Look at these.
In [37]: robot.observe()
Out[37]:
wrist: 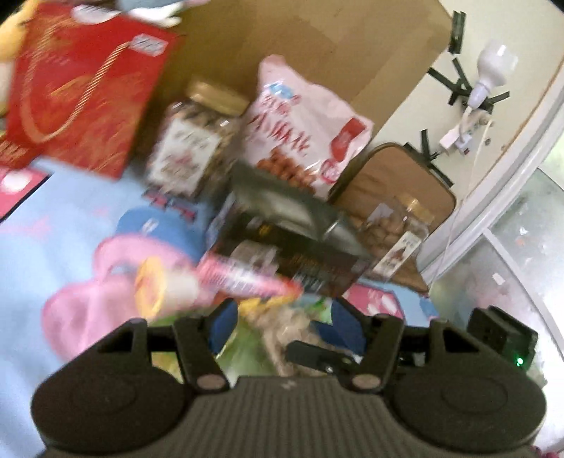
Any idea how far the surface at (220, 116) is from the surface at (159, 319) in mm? 232 mm.
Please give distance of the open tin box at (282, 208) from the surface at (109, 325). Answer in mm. 206 mm.
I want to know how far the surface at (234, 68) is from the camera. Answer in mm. 321 mm.
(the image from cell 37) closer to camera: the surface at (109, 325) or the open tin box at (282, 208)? The surface at (109, 325).
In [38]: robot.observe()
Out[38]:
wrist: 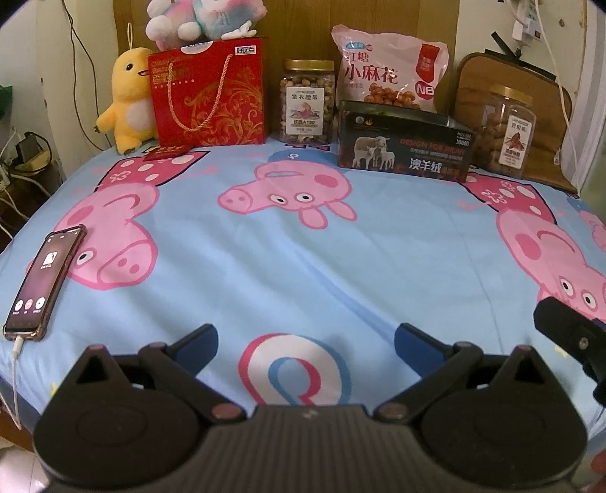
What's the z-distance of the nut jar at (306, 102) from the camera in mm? 409 mm.
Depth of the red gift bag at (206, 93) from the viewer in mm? 385 mm.
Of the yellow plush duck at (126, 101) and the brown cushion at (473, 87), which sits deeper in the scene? The brown cushion.
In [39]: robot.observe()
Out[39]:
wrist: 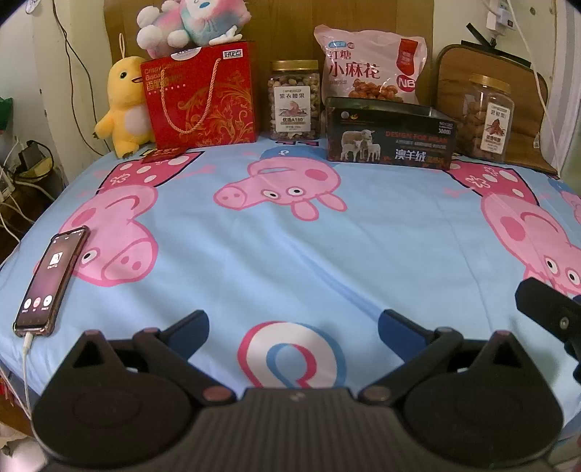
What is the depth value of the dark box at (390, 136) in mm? 345 mm.
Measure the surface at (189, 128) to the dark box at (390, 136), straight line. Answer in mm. 349 mm.
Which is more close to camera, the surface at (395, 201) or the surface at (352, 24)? The surface at (395, 201).
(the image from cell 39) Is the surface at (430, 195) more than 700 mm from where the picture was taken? No.
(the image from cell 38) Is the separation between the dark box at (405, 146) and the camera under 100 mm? No.
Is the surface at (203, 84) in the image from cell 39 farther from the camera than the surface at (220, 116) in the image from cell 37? Yes.
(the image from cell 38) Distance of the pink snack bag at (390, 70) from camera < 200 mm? No.
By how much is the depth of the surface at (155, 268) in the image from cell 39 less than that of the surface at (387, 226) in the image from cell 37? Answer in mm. 210 mm.
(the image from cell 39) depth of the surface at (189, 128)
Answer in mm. 436 mm.
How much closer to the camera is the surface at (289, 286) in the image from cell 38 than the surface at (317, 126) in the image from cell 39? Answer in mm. 234 mm.
